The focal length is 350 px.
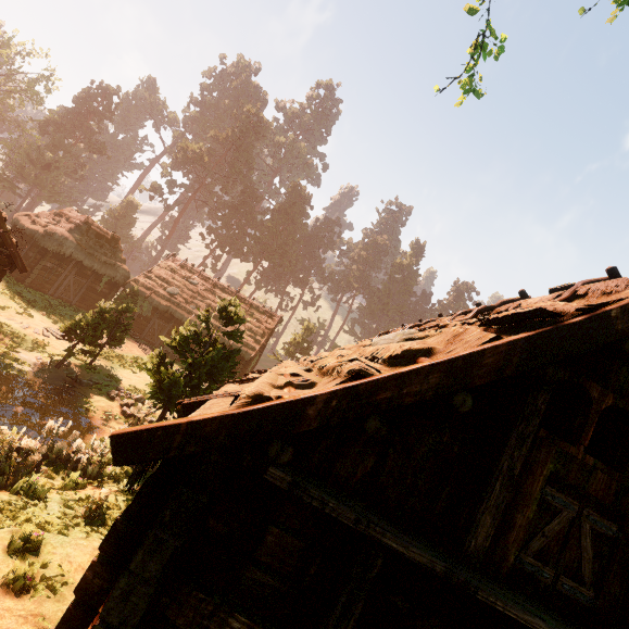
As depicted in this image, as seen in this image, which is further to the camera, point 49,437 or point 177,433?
point 49,437

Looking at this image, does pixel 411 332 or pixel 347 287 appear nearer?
pixel 411 332

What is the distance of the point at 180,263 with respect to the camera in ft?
112

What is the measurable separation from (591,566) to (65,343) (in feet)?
76.6

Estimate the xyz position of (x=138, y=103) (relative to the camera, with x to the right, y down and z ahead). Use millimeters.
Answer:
(-39638, -47828, 78461)

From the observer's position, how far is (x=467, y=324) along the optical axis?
18.8 ft

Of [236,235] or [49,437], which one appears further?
[236,235]

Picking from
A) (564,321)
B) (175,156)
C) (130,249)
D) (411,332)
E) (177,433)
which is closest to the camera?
(177,433)

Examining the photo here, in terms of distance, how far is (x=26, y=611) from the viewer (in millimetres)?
5040

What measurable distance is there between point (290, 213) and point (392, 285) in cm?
2476

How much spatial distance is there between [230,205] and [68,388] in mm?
46379

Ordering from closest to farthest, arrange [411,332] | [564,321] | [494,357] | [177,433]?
[177,433], [494,357], [564,321], [411,332]

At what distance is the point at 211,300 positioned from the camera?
32.6m

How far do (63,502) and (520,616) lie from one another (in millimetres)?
8718

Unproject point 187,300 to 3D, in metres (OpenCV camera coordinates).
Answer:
(-11.27, -1.35, 31.46)

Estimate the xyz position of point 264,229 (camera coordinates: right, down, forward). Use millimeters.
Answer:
(-8817, -15285, 61931)

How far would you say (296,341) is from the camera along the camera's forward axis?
1676 inches

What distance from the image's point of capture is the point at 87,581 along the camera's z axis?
317cm

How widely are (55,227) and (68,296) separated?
17.4 ft

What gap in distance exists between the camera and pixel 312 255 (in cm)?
6767

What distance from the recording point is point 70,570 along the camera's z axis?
5.95 m

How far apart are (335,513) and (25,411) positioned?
48.4ft

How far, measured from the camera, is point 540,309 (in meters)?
3.76
